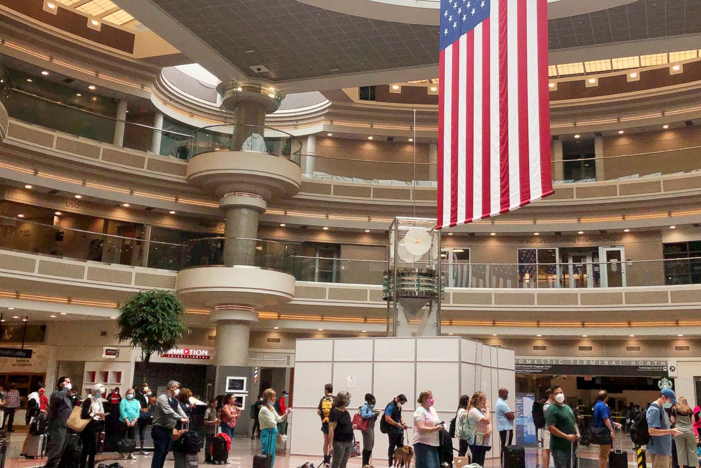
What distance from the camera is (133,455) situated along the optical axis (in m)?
16.6

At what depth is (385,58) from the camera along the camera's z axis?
23.1 meters

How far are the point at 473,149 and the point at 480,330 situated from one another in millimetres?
15999

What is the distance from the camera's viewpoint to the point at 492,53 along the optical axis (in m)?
12.4

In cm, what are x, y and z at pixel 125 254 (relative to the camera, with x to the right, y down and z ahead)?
(-748, 68, 2482)

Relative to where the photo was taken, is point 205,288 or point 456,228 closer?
point 205,288

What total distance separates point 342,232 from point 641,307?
12.5 m

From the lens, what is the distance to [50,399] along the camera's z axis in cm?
1221

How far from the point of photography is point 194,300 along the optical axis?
25332 mm

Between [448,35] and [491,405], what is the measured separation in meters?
9.01

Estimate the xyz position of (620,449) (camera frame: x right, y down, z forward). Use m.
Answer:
(7.74, 6.15, 20.64)

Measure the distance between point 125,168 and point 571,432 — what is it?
20.4m

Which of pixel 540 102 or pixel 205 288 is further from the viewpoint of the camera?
pixel 205 288

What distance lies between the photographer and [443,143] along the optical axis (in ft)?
45.3

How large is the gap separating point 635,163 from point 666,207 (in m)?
2.27

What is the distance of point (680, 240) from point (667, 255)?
2.52ft

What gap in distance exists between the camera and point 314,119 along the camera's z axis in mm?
32861

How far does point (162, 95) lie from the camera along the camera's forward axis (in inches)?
1218

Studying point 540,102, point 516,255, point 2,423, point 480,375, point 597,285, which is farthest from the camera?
point 516,255

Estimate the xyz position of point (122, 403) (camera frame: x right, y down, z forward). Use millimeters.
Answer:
(-4625, 3438, 15235)

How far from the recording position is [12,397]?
2233cm

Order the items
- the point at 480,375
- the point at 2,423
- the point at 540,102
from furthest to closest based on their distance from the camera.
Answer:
the point at 2,423 > the point at 480,375 > the point at 540,102
